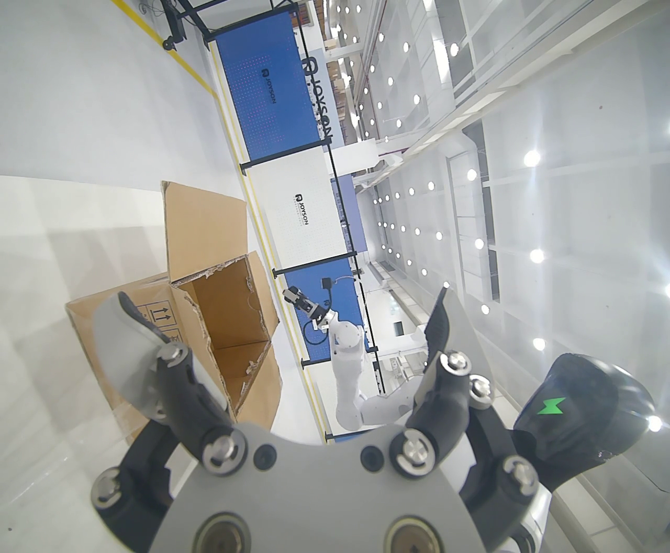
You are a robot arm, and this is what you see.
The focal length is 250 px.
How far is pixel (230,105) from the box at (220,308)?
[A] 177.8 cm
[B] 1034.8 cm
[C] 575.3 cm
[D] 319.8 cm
D
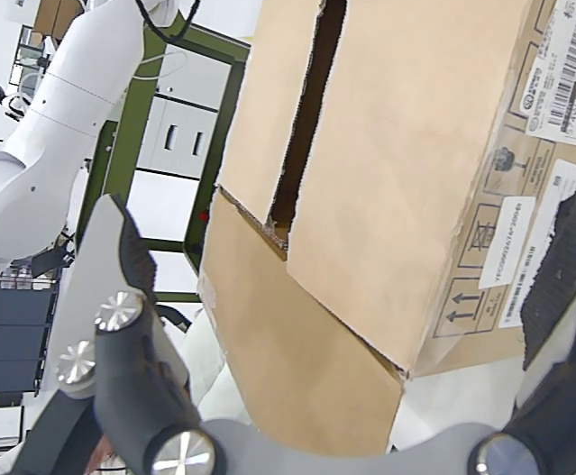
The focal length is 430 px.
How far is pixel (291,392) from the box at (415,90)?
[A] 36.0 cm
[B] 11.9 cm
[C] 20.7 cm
C
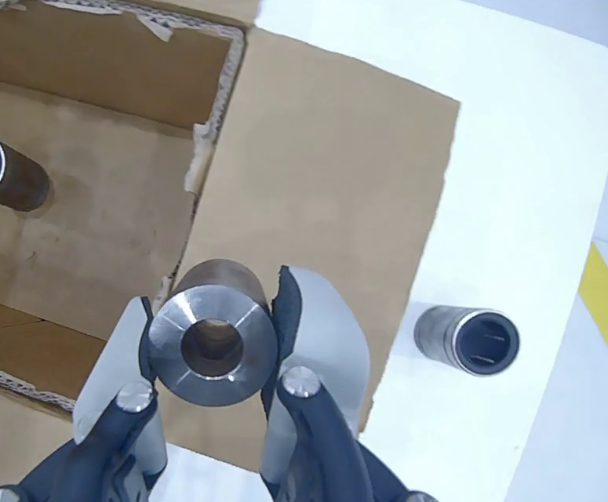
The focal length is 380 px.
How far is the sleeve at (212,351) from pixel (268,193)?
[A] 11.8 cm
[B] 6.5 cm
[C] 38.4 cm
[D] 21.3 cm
A
